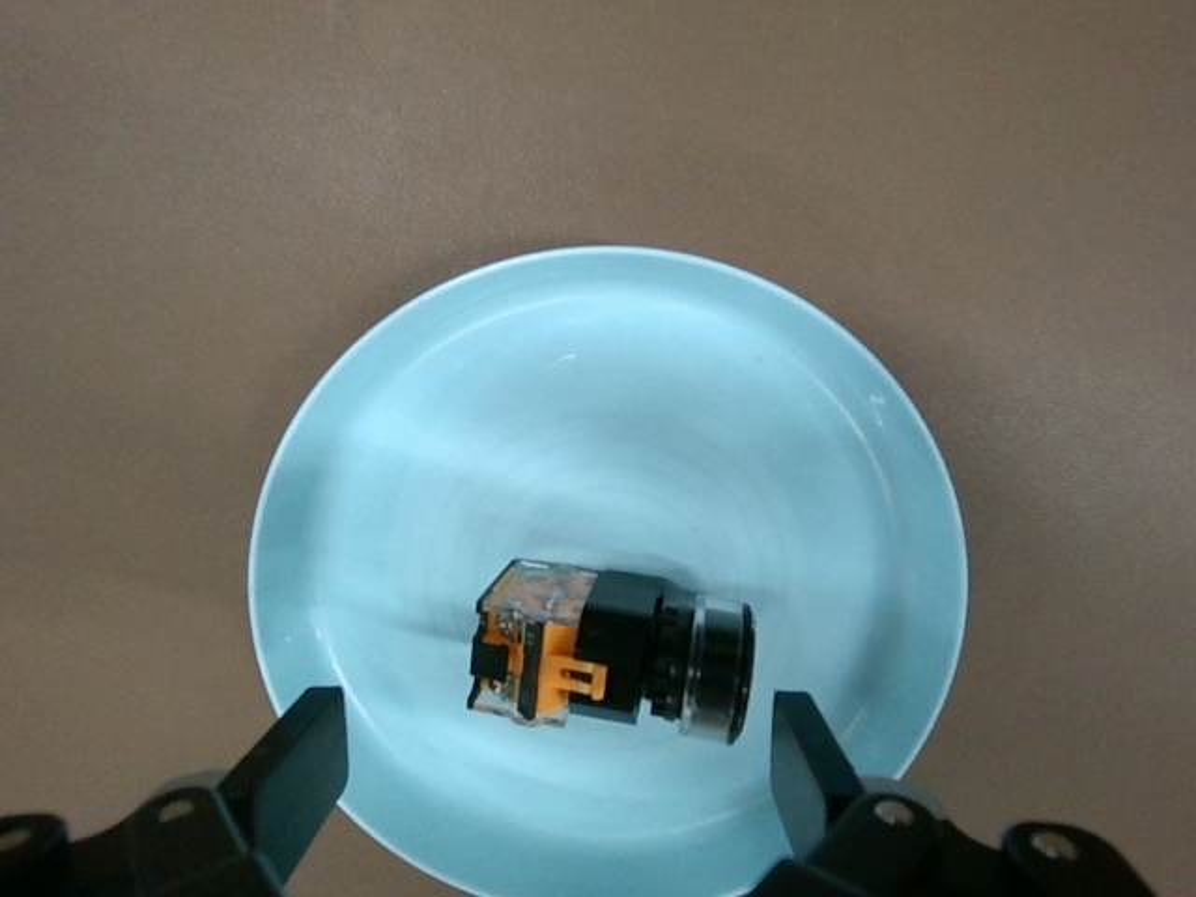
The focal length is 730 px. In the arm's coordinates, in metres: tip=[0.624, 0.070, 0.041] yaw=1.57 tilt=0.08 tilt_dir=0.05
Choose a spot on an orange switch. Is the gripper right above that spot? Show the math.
Orange switch: at (613, 647)
Where the gripper would land: (560, 711)
Offset right in the image ~ 0.013 m
Offset up in the image ~ 0.016 m
Image right, in the arm's axes = (cos(yaw), sin(yaw)) = (cos(1.57), sin(1.57)) = (0.001, 1.000)
Image up, in the arm's axes = (-sin(yaw), cos(yaw)) = (-1.000, 0.001)
Move = offset right * image right + offset up * image up = 0.013 * (0.001, 1.000) + 0.016 * (-1.000, 0.001) = (-0.016, 0.013) m
Goal = tip + move = (0.624, 0.070) + (-0.016, 0.013) = (0.608, 0.083) m
Length of the move = sqrt((-0.016)**2 + 0.013**2) = 0.021 m
Lined up (within 0.02 m)? 0.021 >= 0.02, so no
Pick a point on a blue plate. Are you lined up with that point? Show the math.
Blue plate: at (563, 354)
Where the gripper would land: (560, 711)
Offset right in the image ~ 0.001 m
Offset up in the image ~ 0.083 m
Image right, in the arm's axes = (cos(yaw), sin(yaw)) = (cos(1.57), sin(1.57)) = (0.001, 1.000)
Image up, in the arm's axes = (-sin(yaw), cos(yaw)) = (-1.000, 0.001)
Move = offset right * image right + offset up * image up = 0.001 * (0.001, 1.000) + 0.083 * (-1.000, 0.001) = (-0.083, 0.001) m
Goal = tip + move = (0.624, 0.070) + (-0.083, 0.001) = (0.541, 0.071) m
Length of the move = sqrt((-0.083)**2 + 0.001**2) = 0.083 m
Lined up (within 0.02 m)? 0.083 >= 0.02, so no
